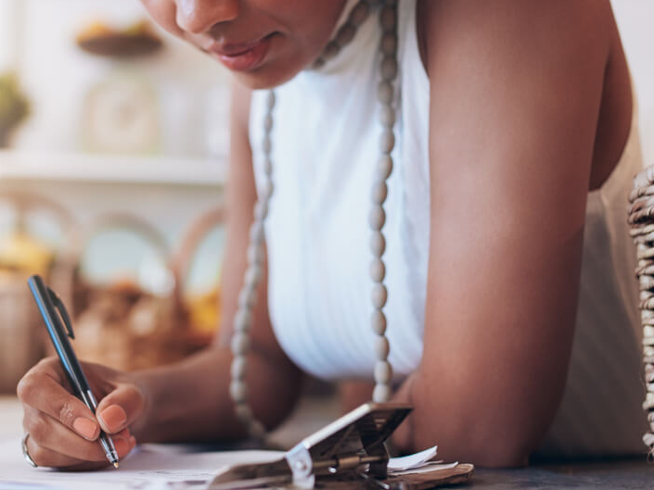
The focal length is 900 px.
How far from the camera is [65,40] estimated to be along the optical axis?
299 centimetres

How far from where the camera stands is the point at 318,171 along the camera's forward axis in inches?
37.6

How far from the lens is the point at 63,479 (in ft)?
1.67

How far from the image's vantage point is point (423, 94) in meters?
0.82

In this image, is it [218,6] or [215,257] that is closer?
[218,6]

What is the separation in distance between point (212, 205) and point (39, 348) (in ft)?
2.67

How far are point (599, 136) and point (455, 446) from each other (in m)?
0.33

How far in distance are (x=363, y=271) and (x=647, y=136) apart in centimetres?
222

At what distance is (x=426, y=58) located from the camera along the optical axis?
820mm

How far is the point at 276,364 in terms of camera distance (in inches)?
43.4

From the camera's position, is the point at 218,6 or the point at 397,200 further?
the point at 397,200

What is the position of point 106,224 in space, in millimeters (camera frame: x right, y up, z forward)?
(-693, 63, 2831)

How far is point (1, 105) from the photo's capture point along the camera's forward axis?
272 cm

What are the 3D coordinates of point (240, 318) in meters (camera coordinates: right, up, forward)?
(-0.09, -0.08, 0.98)

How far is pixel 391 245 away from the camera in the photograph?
2.79 ft

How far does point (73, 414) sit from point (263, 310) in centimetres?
52

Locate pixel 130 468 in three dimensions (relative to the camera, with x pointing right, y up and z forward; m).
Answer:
(-0.14, -0.16, 0.62)

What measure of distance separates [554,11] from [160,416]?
512 mm

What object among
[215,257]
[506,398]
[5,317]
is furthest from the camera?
[215,257]

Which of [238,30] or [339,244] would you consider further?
[339,244]

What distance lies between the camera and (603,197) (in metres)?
0.82

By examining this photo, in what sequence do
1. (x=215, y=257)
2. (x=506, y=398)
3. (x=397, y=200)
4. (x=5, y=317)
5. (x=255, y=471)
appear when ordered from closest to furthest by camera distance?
(x=255, y=471), (x=506, y=398), (x=397, y=200), (x=5, y=317), (x=215, y=257)

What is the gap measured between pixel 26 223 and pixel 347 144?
225 cm
